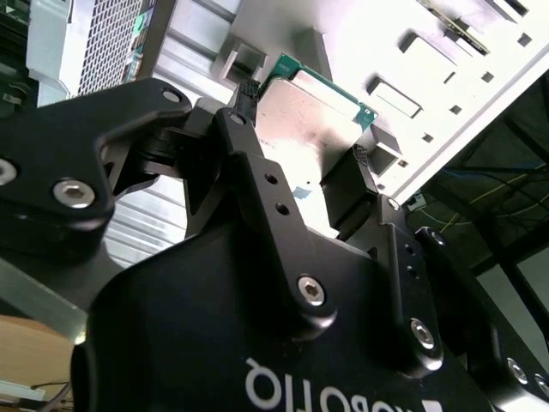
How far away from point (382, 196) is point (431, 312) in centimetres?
5.5

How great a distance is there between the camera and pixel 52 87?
0.187 m

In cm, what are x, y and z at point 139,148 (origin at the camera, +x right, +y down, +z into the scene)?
(-4.2, -1.8, 10.6)

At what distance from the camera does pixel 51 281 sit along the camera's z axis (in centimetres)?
6.0

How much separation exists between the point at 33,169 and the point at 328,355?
6.8 cm

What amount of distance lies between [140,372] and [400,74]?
1.137 feet

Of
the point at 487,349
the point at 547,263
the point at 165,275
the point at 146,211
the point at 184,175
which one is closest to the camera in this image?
the point at 165,275

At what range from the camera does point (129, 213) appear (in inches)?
16.66

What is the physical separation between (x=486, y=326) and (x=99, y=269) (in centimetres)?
10.5

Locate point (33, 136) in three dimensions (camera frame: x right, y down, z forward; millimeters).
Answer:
(-49, -14, 69)

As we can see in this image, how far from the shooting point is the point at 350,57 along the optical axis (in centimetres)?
32.2

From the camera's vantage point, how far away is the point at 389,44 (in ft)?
1.026

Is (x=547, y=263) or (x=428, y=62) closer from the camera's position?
(x=428, y=62)

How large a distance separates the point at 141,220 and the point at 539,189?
65.53 inches

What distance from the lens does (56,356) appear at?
1.008 m

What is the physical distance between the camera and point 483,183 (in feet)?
4.676

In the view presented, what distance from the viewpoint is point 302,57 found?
293mm

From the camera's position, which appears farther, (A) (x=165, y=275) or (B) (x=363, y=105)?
(B) (x=363, y=105)

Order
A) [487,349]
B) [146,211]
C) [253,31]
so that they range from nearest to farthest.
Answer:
[487,349], [253,31], [146,211]

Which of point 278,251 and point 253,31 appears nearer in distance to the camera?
point 278,251

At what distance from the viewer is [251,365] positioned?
0.060 metres

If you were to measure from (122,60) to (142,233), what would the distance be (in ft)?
0.778

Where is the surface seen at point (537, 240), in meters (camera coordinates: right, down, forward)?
(0.998, 0.135, 1.266)
